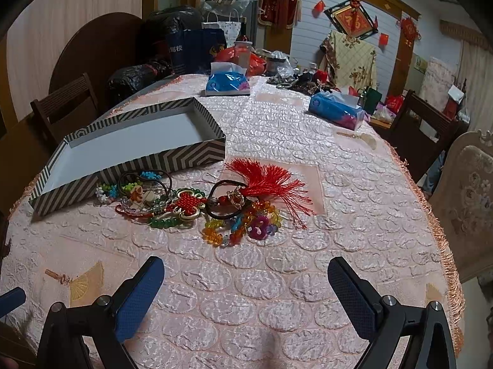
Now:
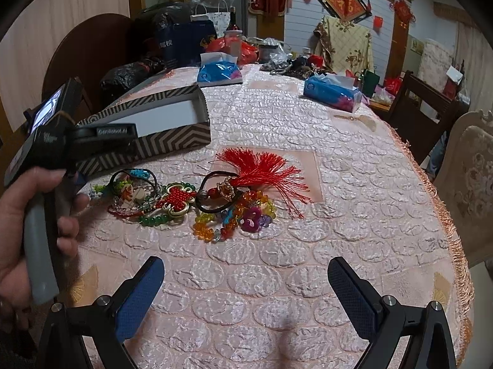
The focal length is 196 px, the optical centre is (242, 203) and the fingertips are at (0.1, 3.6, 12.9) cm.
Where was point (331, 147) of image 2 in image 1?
[334, 163]
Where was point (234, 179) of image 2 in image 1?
[243, 188]
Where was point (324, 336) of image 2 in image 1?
[324, 338]
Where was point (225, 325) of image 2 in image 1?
[232, 325]
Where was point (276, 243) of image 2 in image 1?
[281, 250]
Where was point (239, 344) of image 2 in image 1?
[245, 343]
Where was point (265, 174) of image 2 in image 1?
[272, 185]
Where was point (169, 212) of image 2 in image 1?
[179, 216]
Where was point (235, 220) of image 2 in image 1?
[244, 227]
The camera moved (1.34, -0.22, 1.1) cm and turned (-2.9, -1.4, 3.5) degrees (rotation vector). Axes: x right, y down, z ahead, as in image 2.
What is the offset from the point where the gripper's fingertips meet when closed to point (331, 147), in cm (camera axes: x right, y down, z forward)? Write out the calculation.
Same point in image 1: (334, 163)
Lens distortion: too large to triangulate
Estimated depth ≈ 26.8 cm
Right of the camera ≈ 13.6 cm
Down from the camera ≈ -8.5 cm
From the fingertips = (right, down, depth) − fingertips = (13.6, -8.5, 26.8) − (0.1, 3.6, 12.9) = (13.5, -12.1, 13.9) cm
Would the fingertips close on that exact spot? no
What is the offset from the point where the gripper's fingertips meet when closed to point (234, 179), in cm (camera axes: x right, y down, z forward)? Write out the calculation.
Same point in image 1: (243, 188)
Lens distortion: small
Corrected for the turn = (243, 188) rotated by (2.9, 1.4, -3.5) degrees = (247, 178)
Parallax in x = 247 − 234 = 13 px
Pixels from centre = 247 − 242 = 5 px
Depth = (focal length × move right − pixels from centre × move ahead) / parallax = (196 × 1.34 − 5 × 1.1) / 13 = (262.64 − 5.5) / 13 = 257.14 / 13 = 19.8 cm
Right of the camera = (x − centre x) × depth / focal length = (234 − 242) × 19.8 / 196 = -0.8 cm
Down from the camera = (y − centre y) × depth / focal length = (179 − 203) × 19.8 / 196 = -2.4 cm
From the fingertips = (right, down, depth) − fingertips = (-0.8, -2.4, 19.8) − (0.1, 3.6, 12.9) = (-0.9, -6.0, 6.9) cm
Would the fingertips close on that exact spot? no
